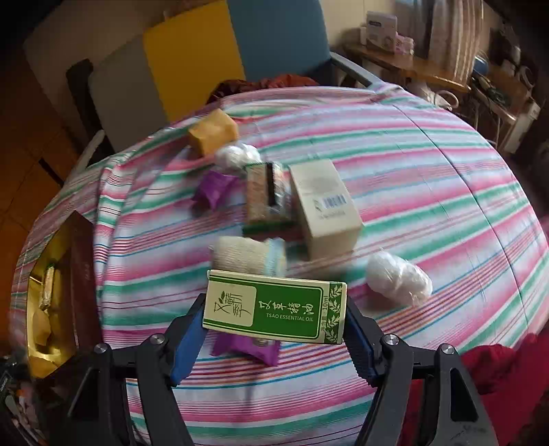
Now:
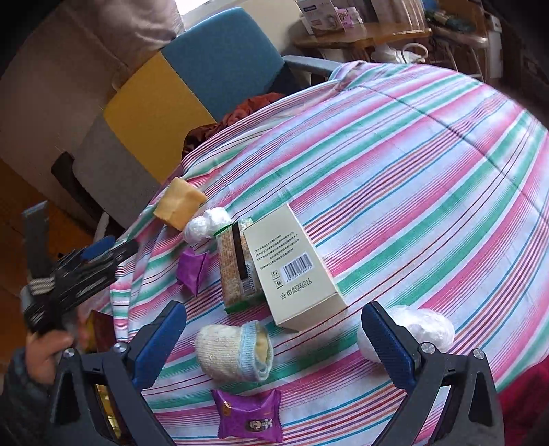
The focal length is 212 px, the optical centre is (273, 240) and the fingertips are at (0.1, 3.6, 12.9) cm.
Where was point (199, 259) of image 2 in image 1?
[228, 180]
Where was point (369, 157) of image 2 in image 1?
[386, 157]
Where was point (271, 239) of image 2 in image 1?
[315, 178]
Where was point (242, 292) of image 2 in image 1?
[267, 215]
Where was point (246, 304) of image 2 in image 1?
[266, 228]
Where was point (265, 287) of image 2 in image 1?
[306, 208]
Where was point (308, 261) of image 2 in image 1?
[343, 200]
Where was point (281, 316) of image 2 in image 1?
[317, 230]
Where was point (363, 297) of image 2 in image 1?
[367, 247]
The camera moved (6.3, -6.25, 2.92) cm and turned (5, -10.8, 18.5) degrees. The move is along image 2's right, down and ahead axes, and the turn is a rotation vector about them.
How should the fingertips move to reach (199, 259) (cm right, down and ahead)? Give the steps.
Match in image 1: (228, 180)
Lens distortion: small
With the camera's turn undone = (228, 180) rotated by (-5, 10.8, -18.5) degrees = (255, 211)
Parallax in x = 255 - 199 = 56 px
Pixels from centre = 255 - 273 = -18 px
Depth = (focal length × move right - pixels from centre × move ahead) / parallax = (212 × 6.3 - (-18) × 2.92) / 56 = (1335.6 - (-52.56)) / 56 = 1388.16 / 56 = 24.8 cm
Right of the camera ≈ -9.0 cm
Down from the camera ≈ 2.3 cm
Offset = (right, down, depth) - fingertips = (-9.0, 2.3, 24.8) - (0.1, 3.6, 12.9) = (-9.1, -1.3, 11.9) cm
Between the fingers? no
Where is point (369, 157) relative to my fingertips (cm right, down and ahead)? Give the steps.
Match in image 1: (386, 157)
Lens distortion: too large to triangulate
Depth ≈ 22.9 cm
Right of the camera ≈ 11.9 cm
Down from the camera ≈ -10.3 cm
Offset = (right, down, depth) - fingertips = (11.9, -10.3, 22.9) - (0.1, 3.6, 12.9) = (11.8, -13.9, 10.0) cm
Between the fingers? no
